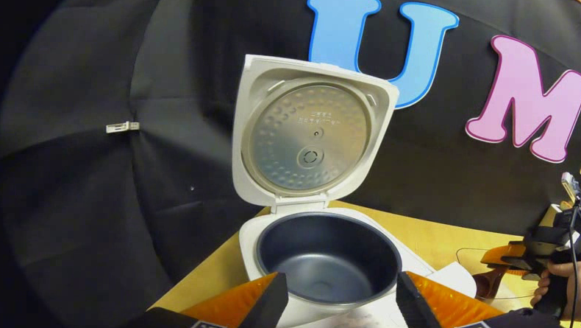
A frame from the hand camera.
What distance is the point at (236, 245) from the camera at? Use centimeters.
Maybe 49.6 cm.
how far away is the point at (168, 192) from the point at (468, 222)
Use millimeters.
I get 943 mm.
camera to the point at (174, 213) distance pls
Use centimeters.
Estimated at 70.1 cm.
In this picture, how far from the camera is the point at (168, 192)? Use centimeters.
The depth is 67.6 cm.
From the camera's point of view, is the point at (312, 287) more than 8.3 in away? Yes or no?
Yes
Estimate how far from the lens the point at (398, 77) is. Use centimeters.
Maybe 43.9 cm.
